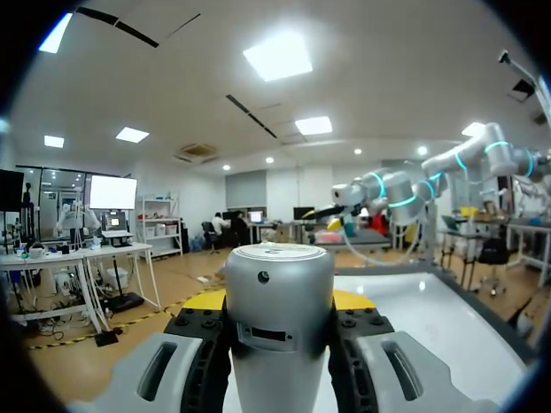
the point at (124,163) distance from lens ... 3.9 m
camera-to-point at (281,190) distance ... 5.3 m
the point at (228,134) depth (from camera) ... 3.4 m
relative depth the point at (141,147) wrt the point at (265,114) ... 0.5 m
